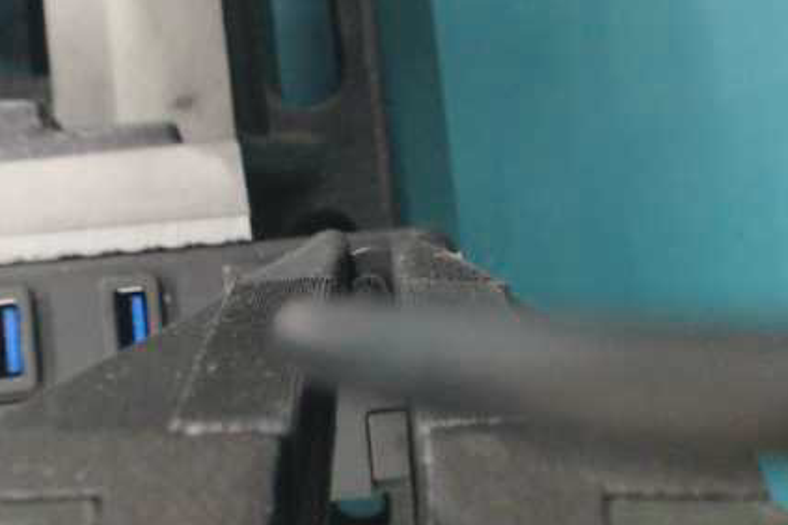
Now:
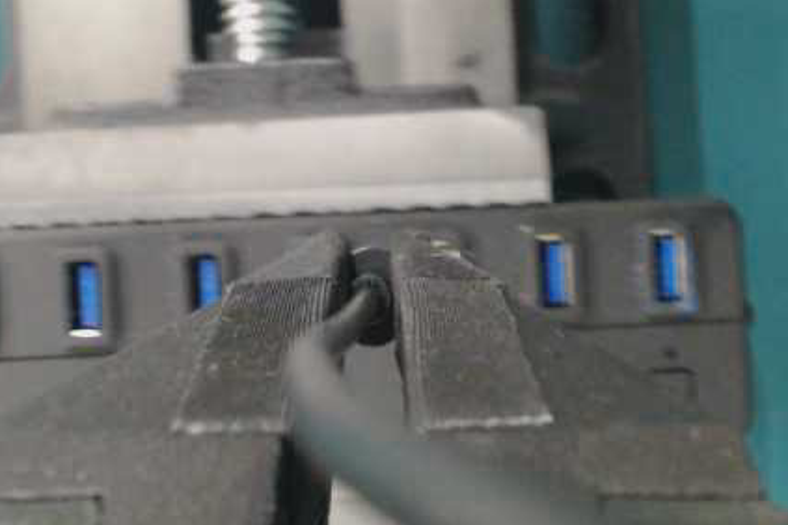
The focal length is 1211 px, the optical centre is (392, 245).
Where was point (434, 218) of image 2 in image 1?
[127, 263]
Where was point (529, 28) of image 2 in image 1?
[262, 70]
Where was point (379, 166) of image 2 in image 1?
[68, 211]
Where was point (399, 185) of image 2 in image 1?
[91, 230]
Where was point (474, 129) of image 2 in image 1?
[170, 167]
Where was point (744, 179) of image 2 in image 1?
[499, 216]
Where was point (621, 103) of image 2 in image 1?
[360, 142]
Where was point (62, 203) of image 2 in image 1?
out of view
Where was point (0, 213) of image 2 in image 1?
out of view
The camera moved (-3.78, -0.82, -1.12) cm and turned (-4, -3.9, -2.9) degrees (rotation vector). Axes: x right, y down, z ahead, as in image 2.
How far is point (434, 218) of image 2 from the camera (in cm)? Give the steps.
Match in image 1: (127, 263)
Lens distortion: small
With the camera's turn undone = (127, 263) rotated by (4, 3.9, 2.9) degrees = (213, 167)
Disparity in x = 213 - 434 = -221 px
Pixels from centre = 213 - 392 = -179 px
Depth = (focal length * move right - pixels from centre * move ahead) / disparity = (1211 * (-3.78) - (-179) * (-1.12)) / (-221) = (-4577.58 - 200.48) / (-221) = -4778.06 / (-221) = 21.6 cm
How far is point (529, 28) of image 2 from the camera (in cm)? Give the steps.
Match in image 1: (262, 70)
Lens distortion: small
With the camera's turn undone = (262, 70) rotated by (4, 3.9, 2.9) degrees = (355, -21)
Disparity in x = 355 - 529 = -174 px
Pixels from centre = 355 - 392 = -37 px
Depth = (focal length * move right - pixels from centre * move ahead) / disparity = (1211 * (-3.78) - (-37) * (-1.12)) / (-174) = (-4577.58 - 41.44) / (-174) = -4619.02 / (-174) = 26.5 cm
